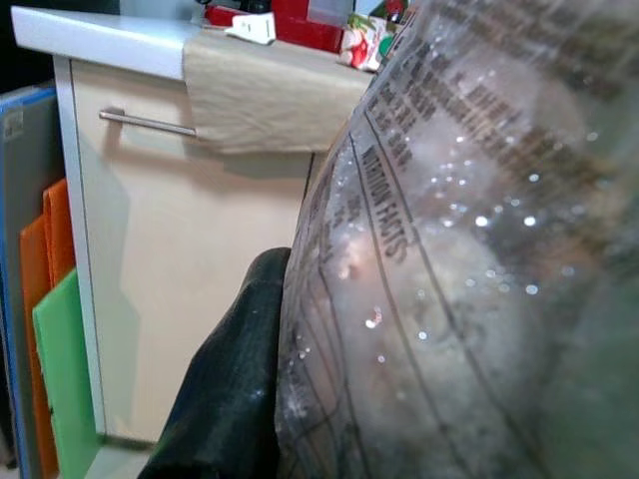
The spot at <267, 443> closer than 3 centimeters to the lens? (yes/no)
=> No.
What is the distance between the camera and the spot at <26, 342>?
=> Around 52.2 centimeters.
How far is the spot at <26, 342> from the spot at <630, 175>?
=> roughly 64.8 centimeters
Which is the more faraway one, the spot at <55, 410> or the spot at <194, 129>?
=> The spot at <55, 410> is more distant.
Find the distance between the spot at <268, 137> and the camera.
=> Maybe 42.6 centimeters.
